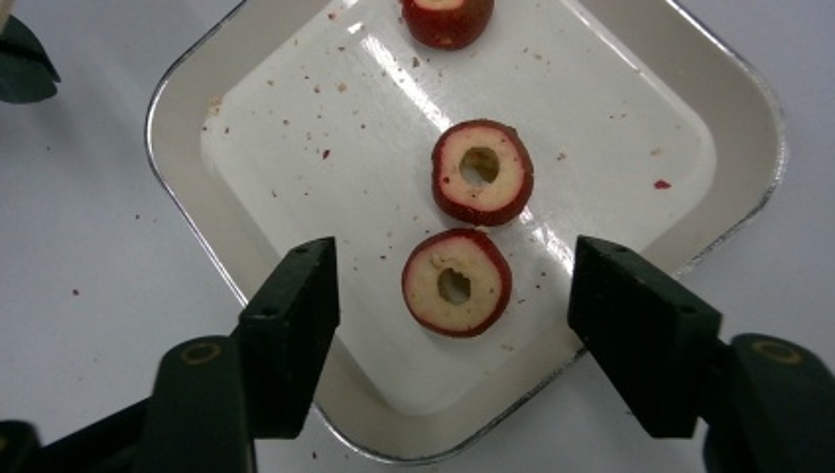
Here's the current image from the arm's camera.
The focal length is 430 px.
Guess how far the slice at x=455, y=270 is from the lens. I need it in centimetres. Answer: It's about 11.6 cm away.
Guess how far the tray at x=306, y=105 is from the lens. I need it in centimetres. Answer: It's about 15.0 cm away.
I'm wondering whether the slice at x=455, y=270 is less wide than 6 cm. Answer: yes
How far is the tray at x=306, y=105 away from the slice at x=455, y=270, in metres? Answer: It's about 0.081 m.
